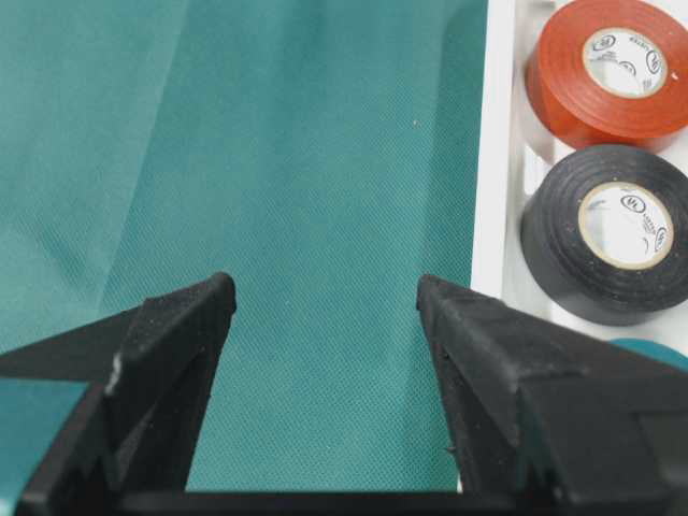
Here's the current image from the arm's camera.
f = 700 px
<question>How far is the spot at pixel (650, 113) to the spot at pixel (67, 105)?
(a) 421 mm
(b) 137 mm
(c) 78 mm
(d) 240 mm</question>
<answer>(d)</answer>
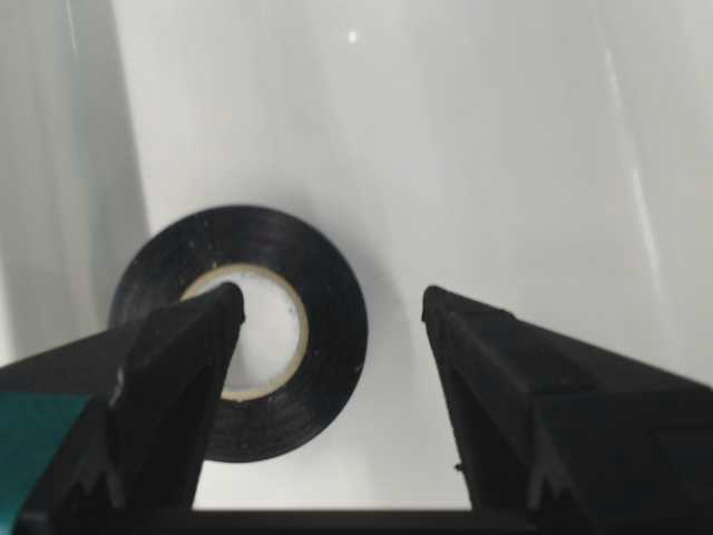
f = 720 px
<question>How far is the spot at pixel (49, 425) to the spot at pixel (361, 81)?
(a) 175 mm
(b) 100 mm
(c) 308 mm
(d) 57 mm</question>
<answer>(a)</answer>
